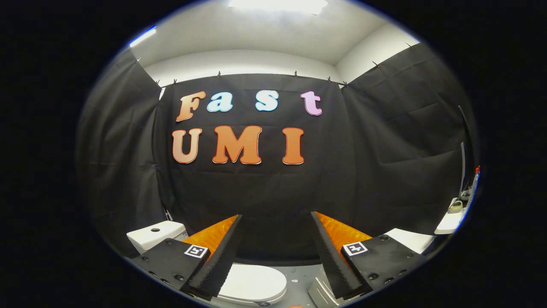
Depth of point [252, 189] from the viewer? 42.4 in.
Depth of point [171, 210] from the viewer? 40.5 in.
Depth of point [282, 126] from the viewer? 45.9 in.
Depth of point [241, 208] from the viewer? 41.4 in.
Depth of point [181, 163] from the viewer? 41.4 in.
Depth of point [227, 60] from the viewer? 64.2 in.
